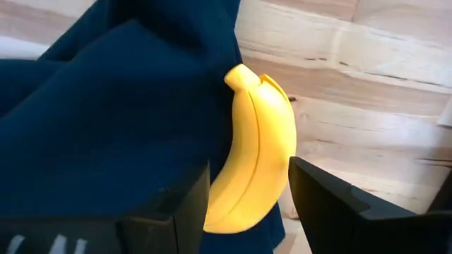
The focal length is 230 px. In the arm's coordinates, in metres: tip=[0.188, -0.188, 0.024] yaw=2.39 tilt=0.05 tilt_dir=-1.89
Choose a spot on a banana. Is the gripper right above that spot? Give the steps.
Banana: pixel (250, 183)
Going straight down, the gripper lands at: (251, 160)
Gap right in the picture ≈ 0.000 m
Gap up in the picture ≈ -0.013 m
Picture right, in the arm's axes = (cos(yaw), sin(yaw)) = (cos(2.39), sin(2.39)) = (-0.731, 0.683)
Picture up, in the arm's axes = (-sin(yaw), cos(yaw)) = (-0.683, -0.731)
Move = gap right × picture right + gap up × picture up = 0.000 × (-0.731, 0.683) + (-0.013) × (-0.683, -0.731) = (0.009, 0.010) m
New position = tip + move = (0.188, -0.188) + (0.009, 0.010) = (0.197, -0.178) m
Distance to move = √(0.009² + 0.010²) = 0.013 m
Lined up (within 0.02 m)? 0.013 < 0.02, so yes
